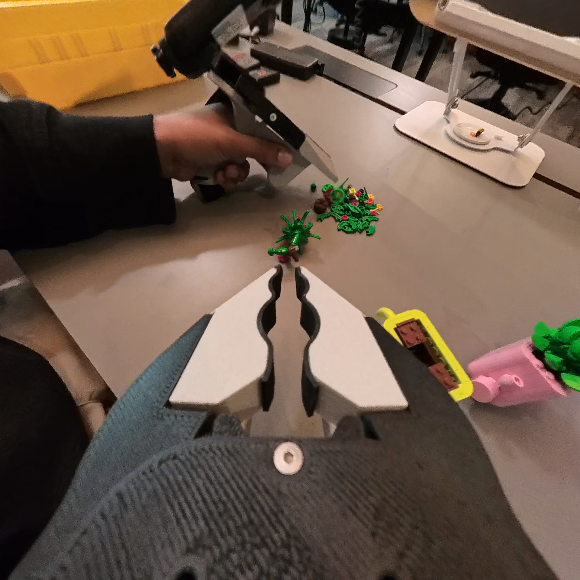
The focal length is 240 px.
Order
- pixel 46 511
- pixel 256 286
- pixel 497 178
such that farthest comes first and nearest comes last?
pixel 497 178
pixel 46 511
pixel 256 286

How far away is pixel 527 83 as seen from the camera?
57.14 inches

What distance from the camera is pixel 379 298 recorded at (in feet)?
0.791

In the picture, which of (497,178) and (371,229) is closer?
(371,229)

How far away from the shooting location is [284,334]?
8.35 inches

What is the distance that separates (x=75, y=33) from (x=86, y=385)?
42.9cm

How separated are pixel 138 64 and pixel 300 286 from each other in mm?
484

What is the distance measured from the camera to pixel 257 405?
7.3 cm

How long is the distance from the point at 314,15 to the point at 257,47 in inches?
148.18

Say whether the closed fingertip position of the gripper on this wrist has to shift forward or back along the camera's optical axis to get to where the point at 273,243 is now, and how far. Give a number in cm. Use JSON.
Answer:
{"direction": "forward", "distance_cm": 11.0}

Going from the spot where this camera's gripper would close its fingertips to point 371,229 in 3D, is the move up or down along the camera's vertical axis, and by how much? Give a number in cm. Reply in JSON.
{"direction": "up", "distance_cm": 5.6}

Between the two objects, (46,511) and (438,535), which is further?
(46,511)

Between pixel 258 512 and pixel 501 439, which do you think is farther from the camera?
pixel 501 439

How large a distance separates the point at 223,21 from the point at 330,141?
8.67 inches

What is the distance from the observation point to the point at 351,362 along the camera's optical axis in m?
0.076

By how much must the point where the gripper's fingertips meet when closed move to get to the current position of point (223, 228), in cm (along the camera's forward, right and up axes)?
(11.5, -7.3, 5.3)

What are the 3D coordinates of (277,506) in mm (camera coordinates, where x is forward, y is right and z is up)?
(43, -2, -39)

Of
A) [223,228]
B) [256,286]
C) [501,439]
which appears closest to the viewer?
[256,286]

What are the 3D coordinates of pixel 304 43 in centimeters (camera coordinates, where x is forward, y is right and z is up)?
(58.5, 3.6, 59.1)

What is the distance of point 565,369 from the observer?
150mm

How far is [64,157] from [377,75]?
62.0 cm

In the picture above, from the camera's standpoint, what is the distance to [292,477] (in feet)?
0.156

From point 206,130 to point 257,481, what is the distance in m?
0.260

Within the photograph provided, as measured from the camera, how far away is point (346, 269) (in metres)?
0.255

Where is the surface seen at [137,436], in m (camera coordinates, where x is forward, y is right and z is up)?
(0.057, -0.036, -0.034)

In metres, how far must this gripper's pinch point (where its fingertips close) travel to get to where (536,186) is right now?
0.452

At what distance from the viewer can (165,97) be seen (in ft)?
1.301
